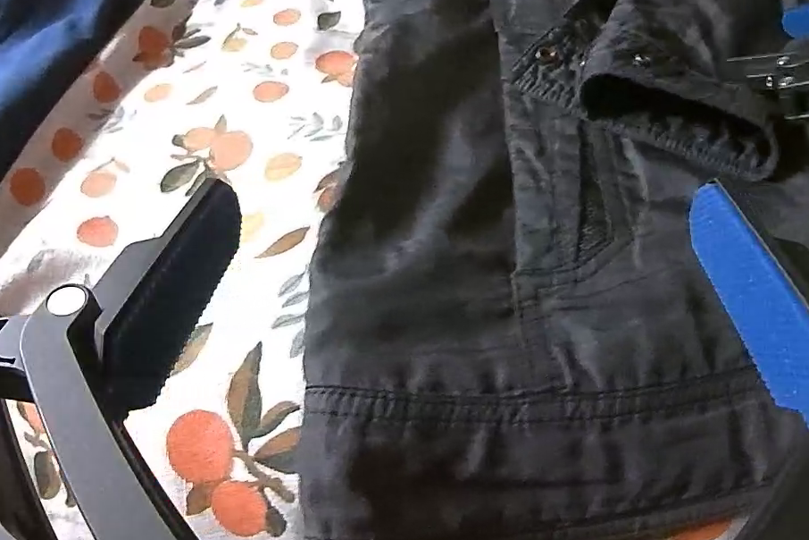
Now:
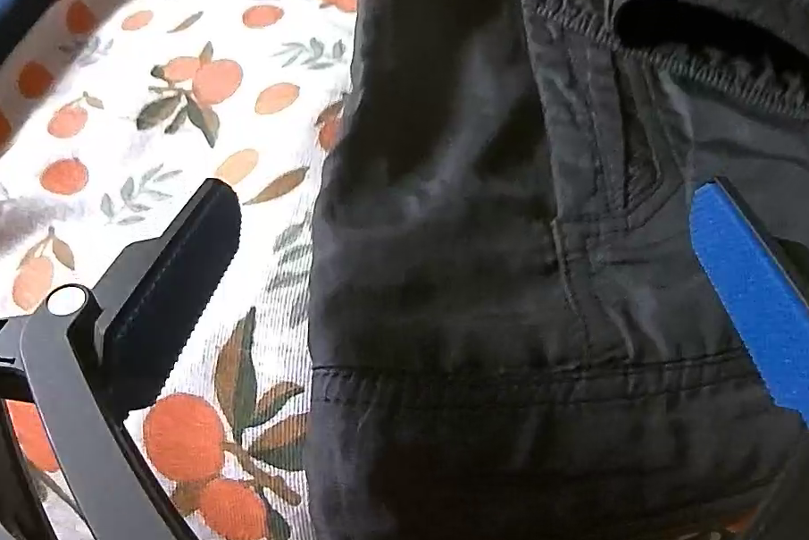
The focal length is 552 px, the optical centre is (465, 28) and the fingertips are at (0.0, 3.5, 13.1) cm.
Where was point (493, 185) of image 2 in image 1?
[461, 243]
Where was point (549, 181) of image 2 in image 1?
[512, 240]
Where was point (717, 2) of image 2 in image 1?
[671, 84]
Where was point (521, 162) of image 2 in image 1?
[488, 223]
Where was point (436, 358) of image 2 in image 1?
[404, 381]
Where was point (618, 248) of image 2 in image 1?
[566, 296]
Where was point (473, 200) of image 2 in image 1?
[443, 256]
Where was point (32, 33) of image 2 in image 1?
[63, 101]
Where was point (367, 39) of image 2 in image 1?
[359, 117]
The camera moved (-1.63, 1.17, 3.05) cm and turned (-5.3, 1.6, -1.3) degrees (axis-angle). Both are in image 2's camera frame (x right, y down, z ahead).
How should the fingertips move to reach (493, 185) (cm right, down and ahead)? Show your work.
Match in image 1: (461, 243)
Lens distortion: small
Without the rotation = (461, 243) rotated by (5.3, -1.6, 1.3) degrees = (442, 186)
Shift in x = 442 - 493 = -51 px
Pixels from centre = 442 - 465 = -23 px
Depth = (focal length * move right - pixels from centre * move ahead) / shift = (552 * (-1.63) - (-23) * 3.05) / (-51) = (-899.76 - (-70.15)) / (-51) = -829.61 / (-51) = 16.3 cm
Right of the camera: about 0.8 cm
Down from the camera: about 4.8 cm
From the fingertips = (right, down, depth) - fingertips = (0.8, 4.8, 16.3) - (0.0, 3.5, 13.1) = (0.8, 1.3, 3.2) cm
Is that point where the fingertips would close? no
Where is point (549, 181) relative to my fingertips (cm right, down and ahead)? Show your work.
Match in image 1: (512, 240)
Lens distortion: small
Without the rotation = (512, 240) rotated by (5.3, -1.6, 1.3) degrees = (491, 184)
Shift in x = 491 - 549 = -58 px
Pixels from centre = 491 - 465 = 26 px
Depth = (focal length * move right - pixels from centre * move ahead) / shift = (552 * (-1.63) - 26 * 3.05) / (-58) = (-899.76 - 79.3) / (-58) = -979.06 / (-58) = 16.9 cm
Right of the camera: about 2.7 cm
Down from the camera: about 4.9 cm
From the fingertips = (right, down, depth) - fingertips = (2.7, 4.9, 16.9) - (0.0, 3.5, 13.1) = (2.7, 1.4, 3.8) cm
Is that point where the fingertips would close? no
